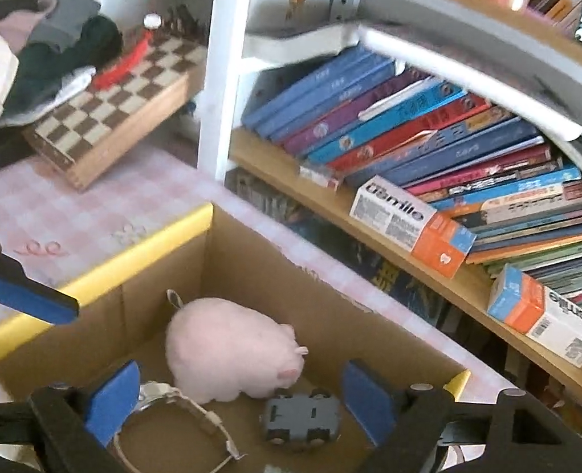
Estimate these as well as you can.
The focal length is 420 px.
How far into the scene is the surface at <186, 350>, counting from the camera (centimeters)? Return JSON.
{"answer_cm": 28.9}

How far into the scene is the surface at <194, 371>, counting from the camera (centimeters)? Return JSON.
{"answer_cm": 28.8}

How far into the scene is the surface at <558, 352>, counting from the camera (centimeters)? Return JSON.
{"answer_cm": 39.8}

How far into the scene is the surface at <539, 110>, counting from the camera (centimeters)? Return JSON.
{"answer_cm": 29.8}

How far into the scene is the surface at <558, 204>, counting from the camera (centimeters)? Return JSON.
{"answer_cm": 41.0}

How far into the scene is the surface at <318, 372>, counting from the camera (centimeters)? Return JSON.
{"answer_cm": 33.8}

